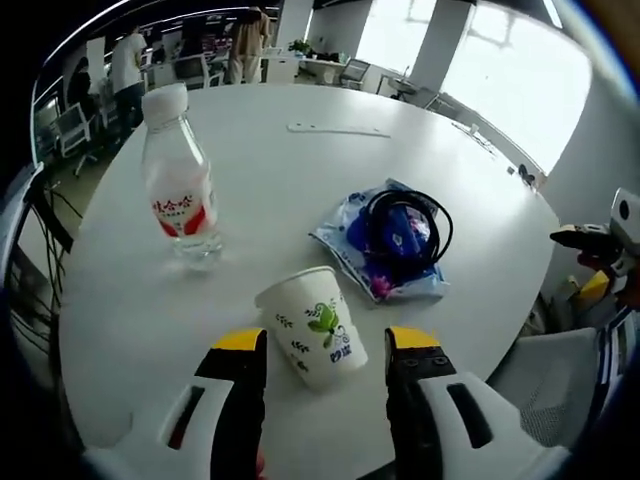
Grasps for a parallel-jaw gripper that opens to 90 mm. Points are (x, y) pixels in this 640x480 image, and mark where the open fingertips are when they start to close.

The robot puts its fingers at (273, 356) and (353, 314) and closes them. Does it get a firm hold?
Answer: Yes

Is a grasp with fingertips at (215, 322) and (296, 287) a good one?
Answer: No

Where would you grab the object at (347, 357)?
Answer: [[266, 352], [355, 313]]

